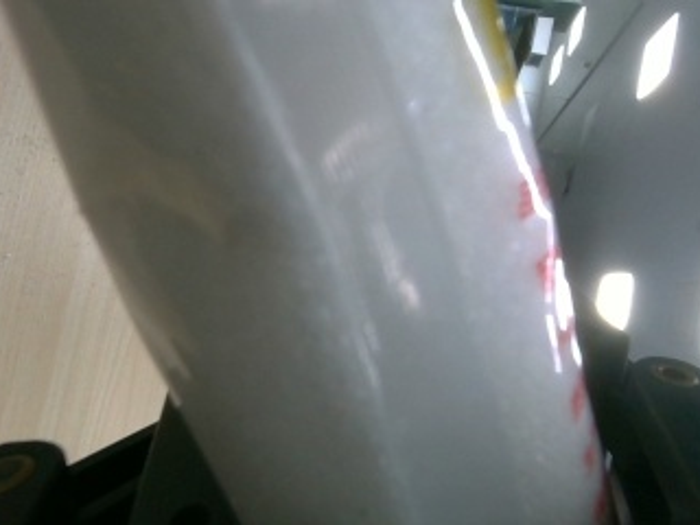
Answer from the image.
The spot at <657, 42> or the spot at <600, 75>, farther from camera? the spot at <600, 75>
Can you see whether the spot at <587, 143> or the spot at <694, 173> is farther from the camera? the spot at <587, 143>
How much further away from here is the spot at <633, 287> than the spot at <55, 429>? ~42.5 inches
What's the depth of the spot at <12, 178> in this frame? ~7.3 inches
